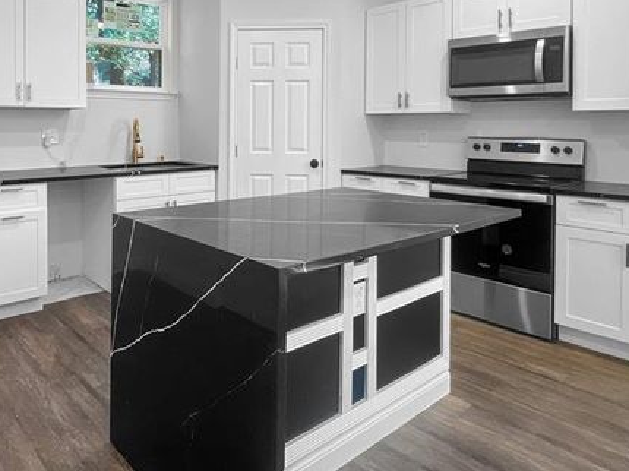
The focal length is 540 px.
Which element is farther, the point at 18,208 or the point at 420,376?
the point at 18,208

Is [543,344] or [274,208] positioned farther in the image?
[543,344]

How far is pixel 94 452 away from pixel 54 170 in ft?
7.75

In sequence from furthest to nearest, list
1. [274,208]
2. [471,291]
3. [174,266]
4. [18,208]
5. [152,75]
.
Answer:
[152,75], [471,291], [18,208], [274,208], [174,266]

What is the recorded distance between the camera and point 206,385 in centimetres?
170

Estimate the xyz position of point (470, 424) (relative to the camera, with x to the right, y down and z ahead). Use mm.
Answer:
(636, 789, 2601)

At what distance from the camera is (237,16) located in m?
4.26

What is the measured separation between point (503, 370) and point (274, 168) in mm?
2240

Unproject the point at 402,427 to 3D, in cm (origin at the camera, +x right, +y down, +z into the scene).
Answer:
(35, 80, 253)

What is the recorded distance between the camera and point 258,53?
14.2 feet

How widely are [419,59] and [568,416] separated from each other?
2.67 m

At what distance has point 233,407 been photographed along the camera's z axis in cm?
162

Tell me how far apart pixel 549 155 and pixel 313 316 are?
279 cm

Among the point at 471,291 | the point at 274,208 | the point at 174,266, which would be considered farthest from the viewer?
the point at 471,291

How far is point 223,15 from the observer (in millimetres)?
4230

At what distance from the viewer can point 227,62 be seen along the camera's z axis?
4.29 m

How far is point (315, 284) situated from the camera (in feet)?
5.86

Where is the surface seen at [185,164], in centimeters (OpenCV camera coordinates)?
(-112, -61, 447)

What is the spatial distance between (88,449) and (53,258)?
7.78 ft

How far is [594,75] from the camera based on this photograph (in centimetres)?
355

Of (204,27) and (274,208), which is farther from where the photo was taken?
(204,27)

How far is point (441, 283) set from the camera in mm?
2481

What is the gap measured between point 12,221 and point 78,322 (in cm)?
78
